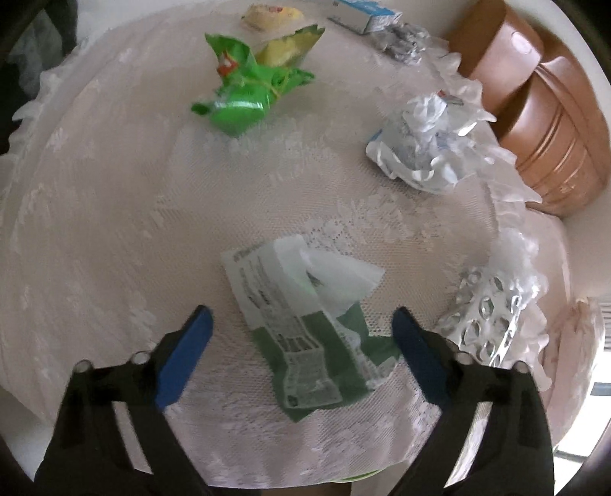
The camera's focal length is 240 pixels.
**Need depth of pixel (191, 208) from the camera. Tell me briefly.**
The distance between the lens and pixel (191, 208) is 13.4 cm.

**Work out how far pixel (195, 351) is from pixel (192, 204). Tell me briefly.**
The Euclidean distance from pixel (195, 351) to pixel (192, 204) measures 9.0 cm.

**Tell me the distance from the viewpoint to pixel (141, 301). Tell me briefly.**
Seen from the camera, pixel (141, 301) lies at a depth of 11.8 cm.

**Estimate how far pixel (422, 202) lies from pixel (191, 208) in the physical scene. Tell me briefly.**
Pixel (191, 208) and pixel (422, 202) sit about 16.3 cm from each other.

**What's the distance from my viewpoint to pixel (195, 351)? Tell me briefly.**
Seen from the camera, pixel (195, 351) lies at a depth of 8.5 cm.

